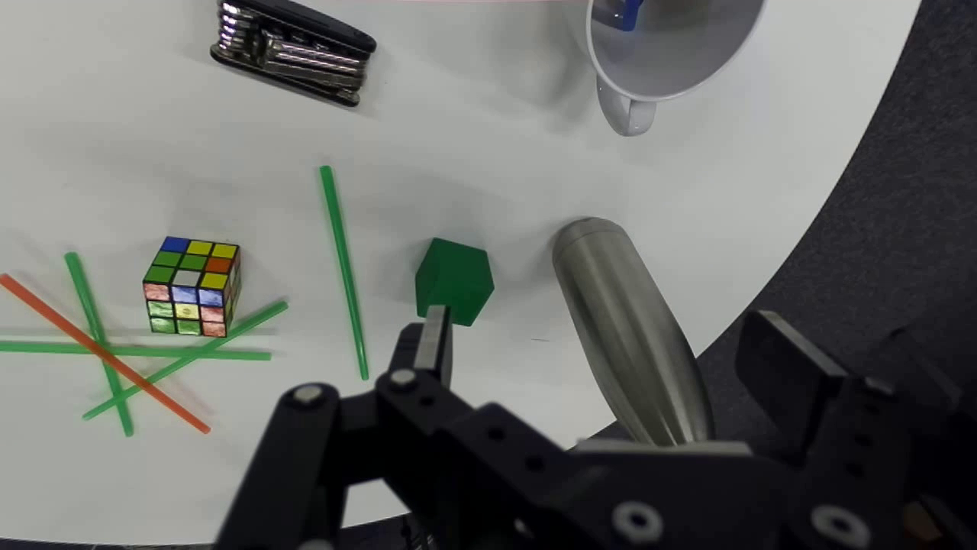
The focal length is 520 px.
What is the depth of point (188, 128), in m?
0.352
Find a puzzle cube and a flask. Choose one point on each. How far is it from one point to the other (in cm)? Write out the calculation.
Puzzle cube: at (192, 287), depth ≈ 38.3 cm
Flask: at (622, 321), depth ≈ 35.3 cm
Offset across the image ≈ 30.7 cm
Depth offset = 38.3 - 35.3 = 3.0 cm
Distance = √(offset across the image² + depth offset²) = √(30.7² + 3.0²) = 30.8 cm
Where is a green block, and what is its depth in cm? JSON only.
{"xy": [456, 279], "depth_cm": 41.3}
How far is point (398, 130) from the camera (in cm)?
37.4
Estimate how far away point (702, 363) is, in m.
1.899
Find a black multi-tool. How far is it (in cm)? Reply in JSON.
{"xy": [294, 50], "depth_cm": 30.5}
